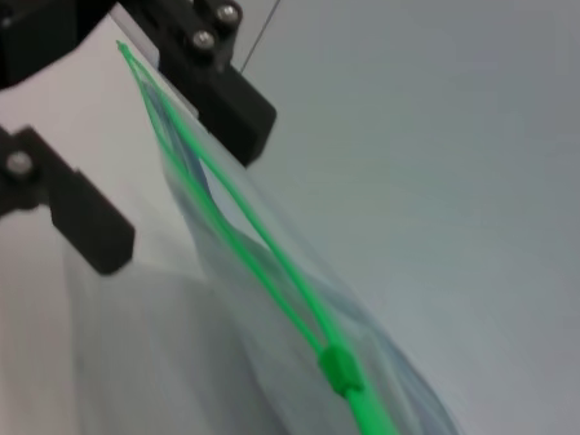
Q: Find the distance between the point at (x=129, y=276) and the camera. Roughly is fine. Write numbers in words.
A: four hundred twenty millimetres
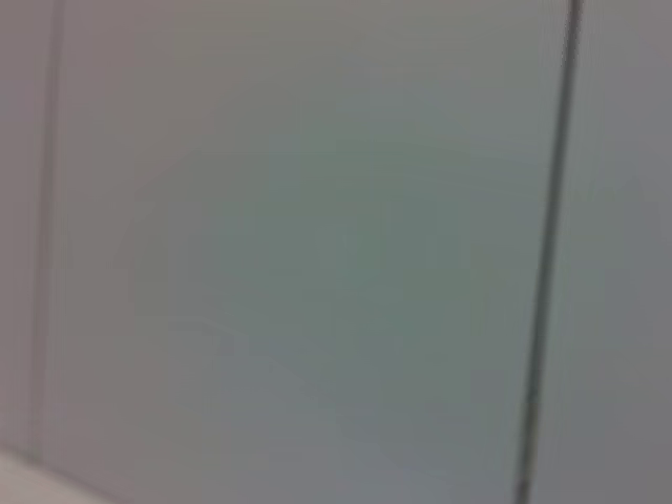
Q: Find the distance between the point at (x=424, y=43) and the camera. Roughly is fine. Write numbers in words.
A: four hundred seven millimetres
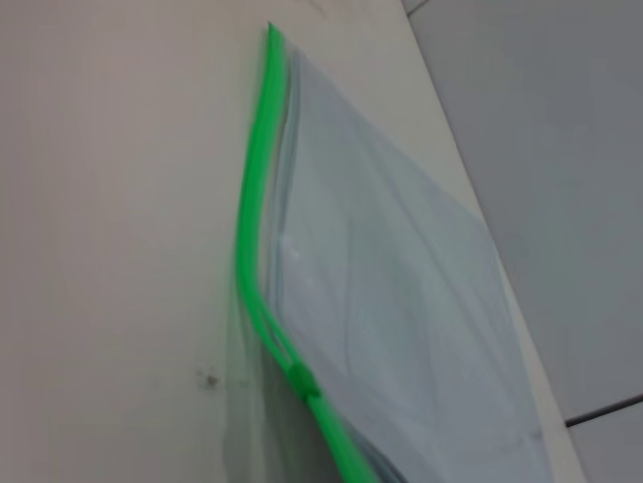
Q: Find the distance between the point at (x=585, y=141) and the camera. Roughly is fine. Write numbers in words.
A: four hundred sixty-eight millimetres
